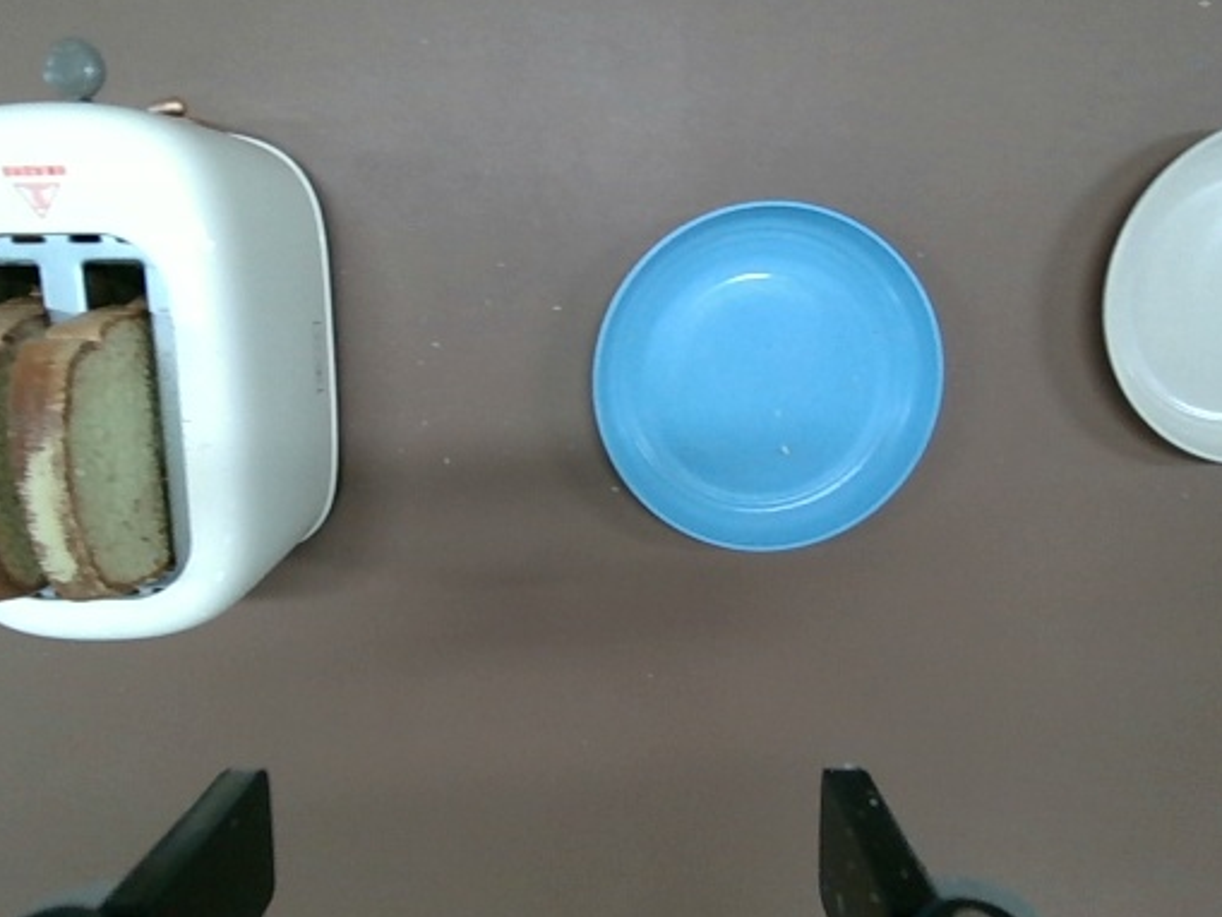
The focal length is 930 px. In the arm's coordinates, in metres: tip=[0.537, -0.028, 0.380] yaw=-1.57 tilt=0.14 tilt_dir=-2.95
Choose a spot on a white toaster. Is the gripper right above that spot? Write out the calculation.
White toaster: pixel (253, 404)
Where the gripper would land: (572, 397)
Offset right in the picture ≈ -0.134 m
Offset up in the picture ≈ 0.027 m
Picture right, in the arm's axes = (cos(yaw), sin(yaw)) = (cos(-1.57), sin(-1.57)) = (0.001, -1.000)
Picture up, in the arm's axes = (-sin(yaw), cos(yaw)) = (1.000, 0.001)
Move = offset right · picture right + offset up · picture up = -0.134 · (0.001, -1.000) + 0.027 · (1.000, 0.001) = (0.027, 0.134) m
Target = tip + move = (0.537, -0.028) + (0.027, 0.134) = (0.564, 0.106) m
Length of the move = √(0.027² + 0.134²) = 0.137 m
Lined up (within 0.02 m)? 0.137 ≥ 0.02, so no
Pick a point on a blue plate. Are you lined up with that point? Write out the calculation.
Blue plate: pixel (767, 375)
Where the gripper would land: (572, 397)
Offset right in the picture ≈ 0.114 m
Offset up in the picture ≈ 0.011 m
Picture right, in the arm's axes = (cos(yaw), sin(yaw)) = (cos(-1.57), sin(-1.57)) = (0.001, -1.000)
Picture up, in the arm's axes = (-sin(yaw), cos(yaw)) = (1.000, 0.001)
Move = offset right · picture right + offset up · picture up = 0.114 · (0.001, -1.000) + 0.011 · (1.000, 0.001) = (0.011, -0.114) m
Target = tip + move = (0.537, -0.028) + (0.011, -0.114) = (0.548, -0.142) m
Length of the move = √(0.011² + (-0.114)²) = 0.115 m
Lined up (within 0.02 m)? 0.115 ≥ 0.02, so no
